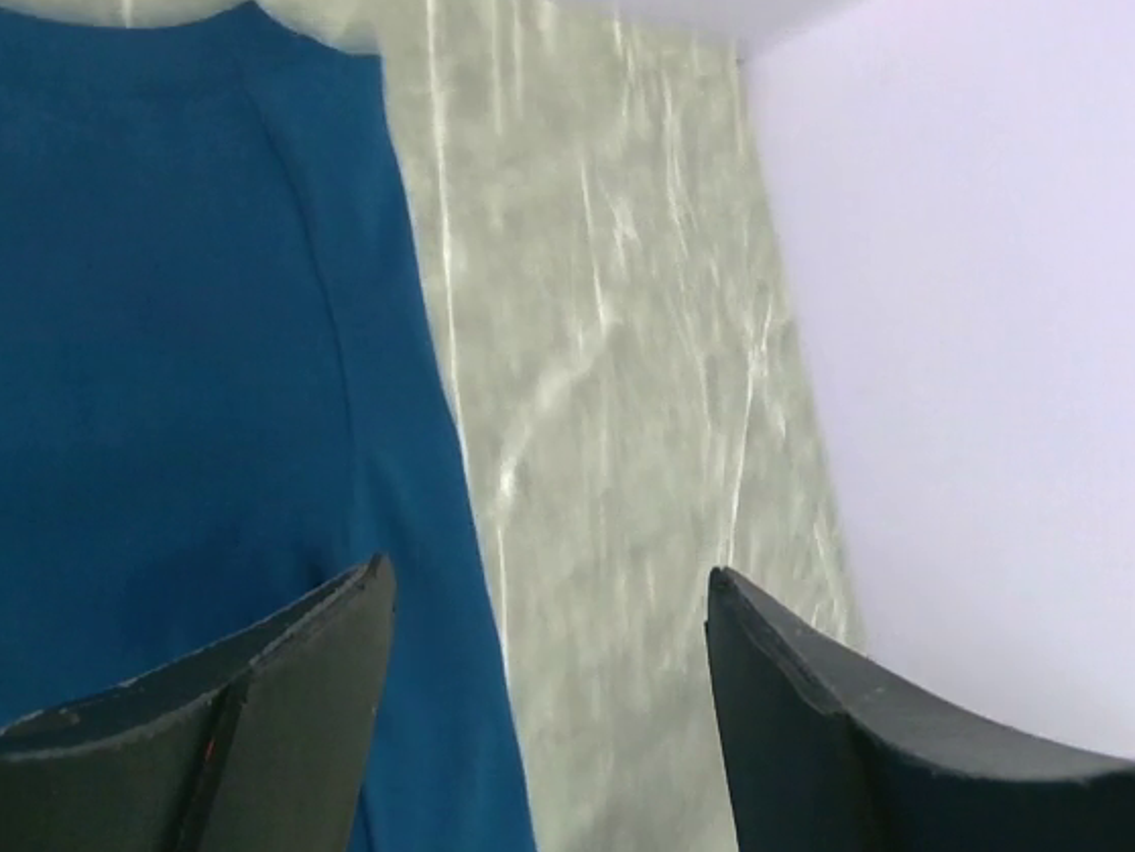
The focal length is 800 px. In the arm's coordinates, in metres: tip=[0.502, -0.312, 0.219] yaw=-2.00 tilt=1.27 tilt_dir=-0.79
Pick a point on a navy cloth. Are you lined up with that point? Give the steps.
Navy cloth: pixel (190, 415)
Where the gripper would land, going straight down: (152, 615)
Offset right in the picture ≈ 0.006 m
Offset up in the picture ≈ 0.074 m
Picture right, in the arm's axes = (cos(yaw), sin(yaw)) = (cos(-2.00), sin(-2.00)) = (-0.416, -0.909)
Picture up, in the arm's axes = (-sin(yaw), cos(yaw)) = (0.909, -0.416)
Move = offset right × picture right + offset up × picture up = 0.006 × (-0.416, -0.909) + 0.074 × (0.909, -0.416) = (0.065, -0.036) m
Target = tip + move = (0.502, -0.312) + (0.065, -0.036) = (0.567, -0.348) m
Distance to move = √(0.065² + (-0.036)²) = 0.074 m
Lined up (within 0.02 m)? 0.074 ≥ 0.02, so no
